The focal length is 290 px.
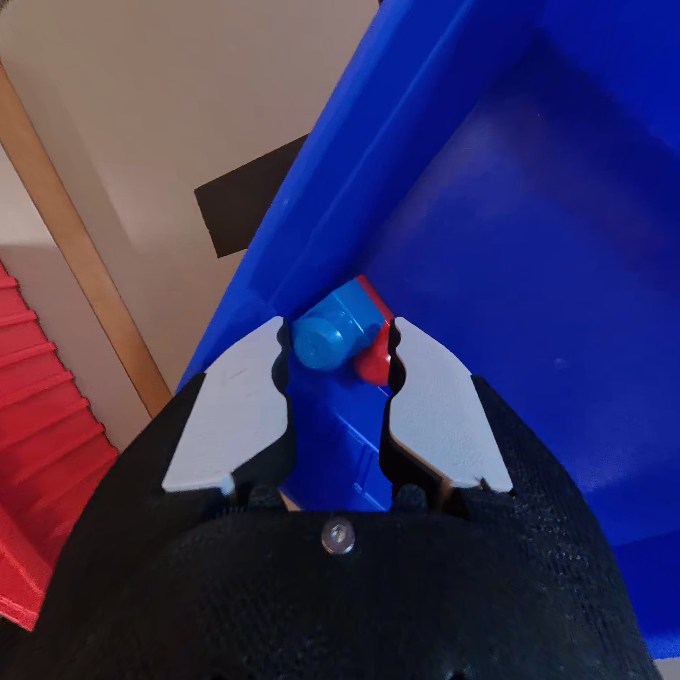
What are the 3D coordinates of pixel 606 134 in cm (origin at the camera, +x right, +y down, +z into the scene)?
(11.8, -9.1, 12.6)

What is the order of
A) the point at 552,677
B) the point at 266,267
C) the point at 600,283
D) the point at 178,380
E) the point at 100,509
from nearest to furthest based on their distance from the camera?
1. the point at 552,677
2. the point at 100,509
3. the point at 266,267
4. the point at 600,283
5. the point at 178,380

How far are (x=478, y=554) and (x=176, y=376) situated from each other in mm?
297

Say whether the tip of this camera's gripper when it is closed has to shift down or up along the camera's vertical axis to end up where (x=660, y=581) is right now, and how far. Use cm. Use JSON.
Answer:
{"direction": "down", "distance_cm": 15.2}

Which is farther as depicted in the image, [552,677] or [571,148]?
[571,148]

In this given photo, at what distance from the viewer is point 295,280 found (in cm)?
12.6

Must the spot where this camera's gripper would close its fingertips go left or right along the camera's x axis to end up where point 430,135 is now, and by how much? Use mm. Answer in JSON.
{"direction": "right", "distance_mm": 39}

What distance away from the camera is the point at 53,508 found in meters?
0.263

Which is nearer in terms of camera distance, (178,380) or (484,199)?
(484,199)

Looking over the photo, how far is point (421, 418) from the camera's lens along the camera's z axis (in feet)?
0.254

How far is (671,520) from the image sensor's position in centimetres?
17.7

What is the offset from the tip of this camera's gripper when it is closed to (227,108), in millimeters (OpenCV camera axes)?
(-68, -133, 30)

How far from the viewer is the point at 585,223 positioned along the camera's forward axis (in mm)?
140

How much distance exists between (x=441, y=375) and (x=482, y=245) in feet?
0.332

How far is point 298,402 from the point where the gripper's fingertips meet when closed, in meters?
0.049

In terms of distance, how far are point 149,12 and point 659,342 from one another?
0.339m

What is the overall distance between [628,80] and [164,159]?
252 mm

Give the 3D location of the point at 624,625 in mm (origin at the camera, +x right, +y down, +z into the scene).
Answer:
(43, 44, 43)

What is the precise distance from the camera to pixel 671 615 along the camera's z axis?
15.8cm

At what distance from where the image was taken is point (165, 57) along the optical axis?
0.175m

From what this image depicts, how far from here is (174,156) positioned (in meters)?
0.197

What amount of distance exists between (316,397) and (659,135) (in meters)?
0.193

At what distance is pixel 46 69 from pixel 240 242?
0.603 ft

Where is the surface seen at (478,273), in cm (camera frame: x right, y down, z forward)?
(7.9, -3.8, 16.2)

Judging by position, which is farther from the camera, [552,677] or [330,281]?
[330,281]

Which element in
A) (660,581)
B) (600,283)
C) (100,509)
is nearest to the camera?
(100,509)

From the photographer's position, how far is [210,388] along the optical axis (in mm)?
86
